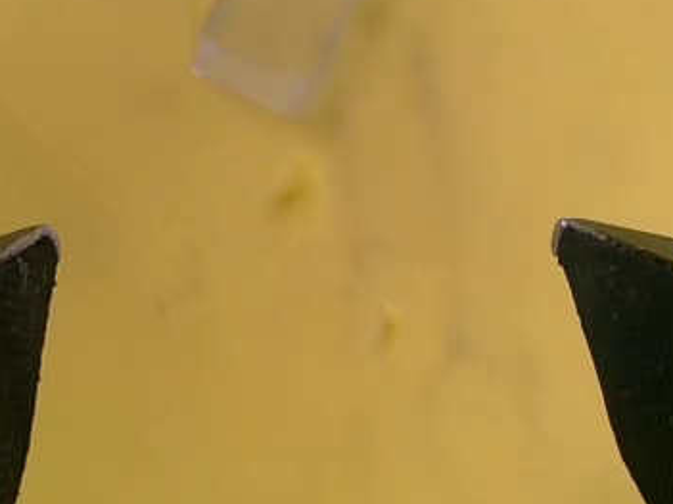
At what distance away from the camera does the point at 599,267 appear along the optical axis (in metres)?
0.098

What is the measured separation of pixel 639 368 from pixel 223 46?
16.8cm

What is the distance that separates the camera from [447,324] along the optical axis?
22.2cm

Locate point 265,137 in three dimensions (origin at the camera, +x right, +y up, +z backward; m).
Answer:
(-0.021, 0.034, -0.222)

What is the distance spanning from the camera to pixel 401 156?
0.232 metres

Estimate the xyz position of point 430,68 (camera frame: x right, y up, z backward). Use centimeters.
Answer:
(3.0, 5.9, -24.1)

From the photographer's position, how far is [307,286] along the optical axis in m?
0.216

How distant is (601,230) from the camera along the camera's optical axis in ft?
0.327

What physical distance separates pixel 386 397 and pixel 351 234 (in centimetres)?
4.6

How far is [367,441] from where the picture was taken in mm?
205

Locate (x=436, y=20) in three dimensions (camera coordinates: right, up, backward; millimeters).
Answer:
(32, 76, -245)

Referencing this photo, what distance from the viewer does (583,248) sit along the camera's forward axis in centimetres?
10.2

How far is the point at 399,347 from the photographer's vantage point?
21.8 centimetres

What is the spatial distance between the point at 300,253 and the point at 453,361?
52mm

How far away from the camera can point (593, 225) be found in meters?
0.104

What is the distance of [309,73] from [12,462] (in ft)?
0.556

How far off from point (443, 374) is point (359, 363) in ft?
0.077
